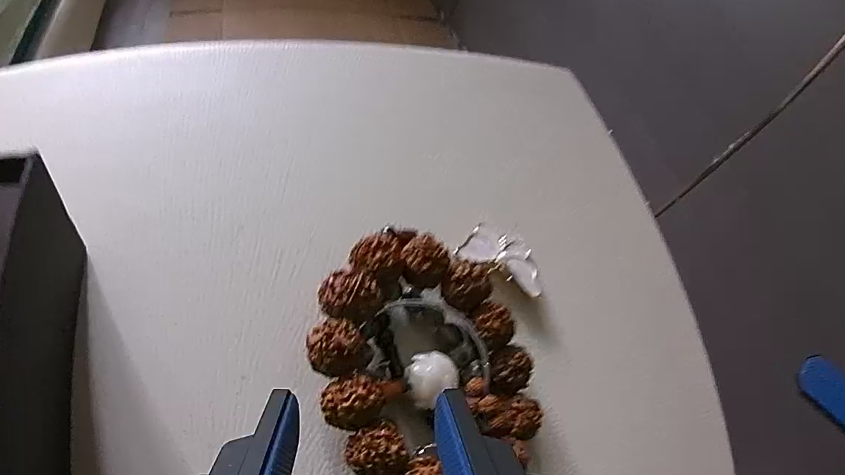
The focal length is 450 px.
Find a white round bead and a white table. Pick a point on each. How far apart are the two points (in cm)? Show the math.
White round bead: at (432, 374), depth: about 13.9 cm
White table: at (227, 185), depth: about 17.4 cm
Gap across the image: about 10.2 cm
Depth gap = 17.4 - 13.9 = 3.5 cm
Total distance = sqrt(gap across the image^2 + depth gap^2) = sqrt(10.2^2 + 3.5^2) = 10.8 cm
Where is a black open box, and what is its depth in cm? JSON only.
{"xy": [36, 332], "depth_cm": 10.3}
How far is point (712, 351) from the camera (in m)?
0.475
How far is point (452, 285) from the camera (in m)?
0.152
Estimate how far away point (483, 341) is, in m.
0.149
